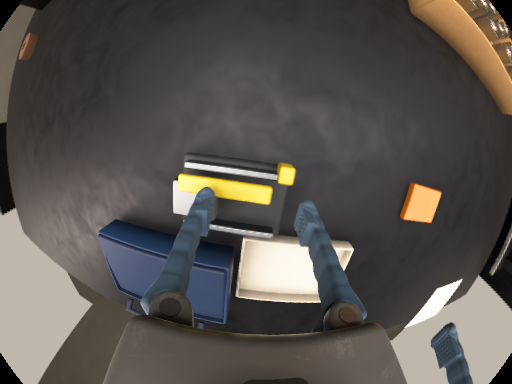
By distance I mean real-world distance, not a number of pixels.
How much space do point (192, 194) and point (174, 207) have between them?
2.9 centimetres

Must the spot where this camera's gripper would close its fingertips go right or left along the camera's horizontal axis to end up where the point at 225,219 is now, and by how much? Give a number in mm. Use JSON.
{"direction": "left", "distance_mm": 38}

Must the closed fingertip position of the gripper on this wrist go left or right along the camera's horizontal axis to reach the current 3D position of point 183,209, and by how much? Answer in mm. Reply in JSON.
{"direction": "left", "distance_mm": 80}

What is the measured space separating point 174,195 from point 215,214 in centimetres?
5.0

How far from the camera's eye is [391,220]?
0.23 m

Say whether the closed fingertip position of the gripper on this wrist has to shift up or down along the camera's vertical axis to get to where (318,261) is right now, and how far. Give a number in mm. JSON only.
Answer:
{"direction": "down", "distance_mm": 30}

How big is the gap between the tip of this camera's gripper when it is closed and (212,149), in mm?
94

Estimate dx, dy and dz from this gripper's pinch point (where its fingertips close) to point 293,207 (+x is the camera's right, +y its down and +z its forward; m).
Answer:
(0.049, 0.003, 0.057)

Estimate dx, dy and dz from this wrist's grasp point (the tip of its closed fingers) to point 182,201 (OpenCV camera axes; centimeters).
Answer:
(-8.0, -0.6, 1.0)

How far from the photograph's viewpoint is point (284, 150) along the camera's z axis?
211 mm

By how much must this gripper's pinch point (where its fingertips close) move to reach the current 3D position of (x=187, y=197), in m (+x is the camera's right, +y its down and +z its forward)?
(-0.073, -0.011, 0.008)

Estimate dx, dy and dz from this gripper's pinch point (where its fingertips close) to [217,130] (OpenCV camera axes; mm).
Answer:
(-46, -90, 30)

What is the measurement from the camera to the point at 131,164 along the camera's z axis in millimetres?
221

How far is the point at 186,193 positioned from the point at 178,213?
2.7 centimetres

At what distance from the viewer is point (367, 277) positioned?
272mm

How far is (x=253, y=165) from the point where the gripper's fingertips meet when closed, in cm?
5.3

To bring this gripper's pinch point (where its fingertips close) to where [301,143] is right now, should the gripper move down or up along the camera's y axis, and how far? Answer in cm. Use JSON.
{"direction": "up", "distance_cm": 7.5}

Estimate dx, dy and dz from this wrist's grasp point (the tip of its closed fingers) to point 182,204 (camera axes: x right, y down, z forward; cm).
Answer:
(-8.0, -0.3, 1.1)

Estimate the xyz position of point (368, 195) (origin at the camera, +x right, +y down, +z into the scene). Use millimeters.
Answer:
(159, 5, 224)

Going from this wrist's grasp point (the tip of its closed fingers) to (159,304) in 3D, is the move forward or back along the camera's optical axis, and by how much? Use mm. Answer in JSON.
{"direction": "back", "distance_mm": 120}
